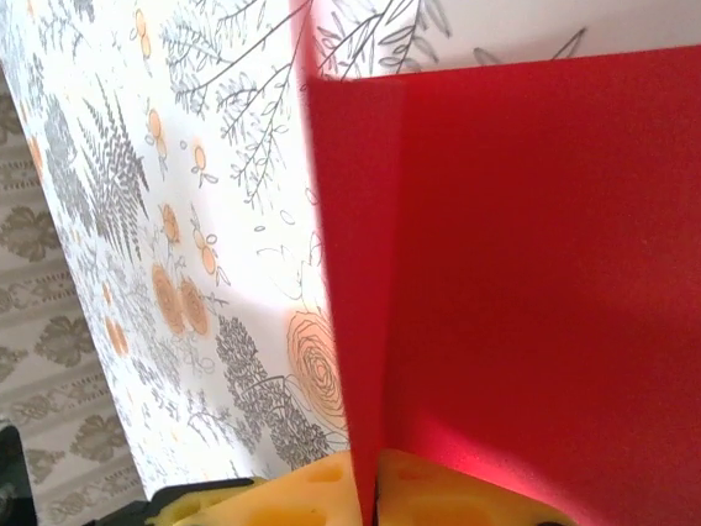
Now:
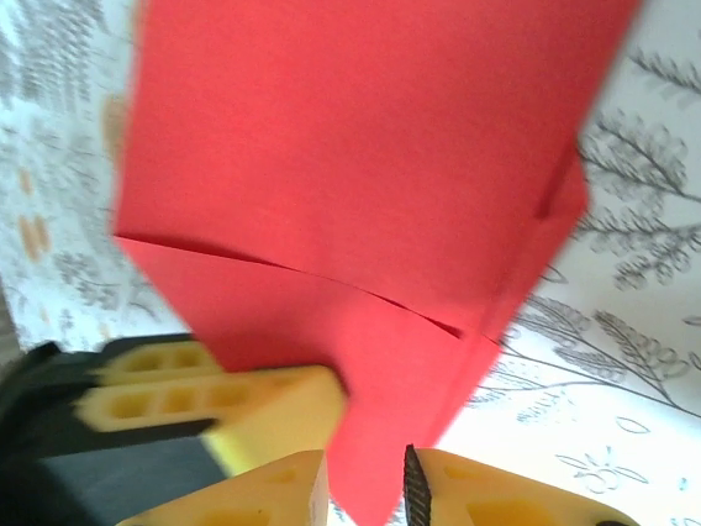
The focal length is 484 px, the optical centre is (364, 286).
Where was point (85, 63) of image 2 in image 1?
[137, 232]
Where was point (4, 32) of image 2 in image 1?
[82, 182]
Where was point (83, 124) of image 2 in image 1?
[140, 274]
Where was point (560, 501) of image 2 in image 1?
on the gripper
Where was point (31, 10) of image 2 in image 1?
[97, 176]
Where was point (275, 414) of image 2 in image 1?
out of view
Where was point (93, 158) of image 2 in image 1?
[149, 303]
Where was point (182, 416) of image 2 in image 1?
out of view
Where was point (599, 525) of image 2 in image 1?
on the gripper
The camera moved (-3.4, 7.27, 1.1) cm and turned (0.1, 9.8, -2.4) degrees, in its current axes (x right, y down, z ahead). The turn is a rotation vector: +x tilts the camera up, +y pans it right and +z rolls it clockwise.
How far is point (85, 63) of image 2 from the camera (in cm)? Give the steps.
In image 1: (137, 232)
Lens distortion: small
With the camera's turn undone = (137, 232) rotated by (-0.1, -9.8, 2.4) degrees = (29, 215)
Parallax in y = 215 - 63 = 152 px
Pixels from centre = 215 - 286 = -71 px
Depth = (focal length * move down - pixels from centre * move ahead) / parallax = (484 * 7.27 - (-71) * 1.1) / 152 = (3518.68 - (-78.1)) / 152 = 3596.78 / 152 = 23.7 cm
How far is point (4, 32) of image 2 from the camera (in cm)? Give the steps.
In image 1: (82, 182)
Lens distortion: small
With the camera's turn undone = (82, 182) rotated by (-0.1, -9.8, 2.4) degrees = (-37, 155)
Parallax in y = 155 - 32 = 123 px
Pixels from centre = 155 - 286 = -131 px
Depth = (focal length * move down - pixels from centre * move ahead) / parallax = (484 * 7.27 - (-131) * 1.1) / 123 = (3518.68 - (-144.1)) / 123 = 3662.78 / 123 = 29.8 cm
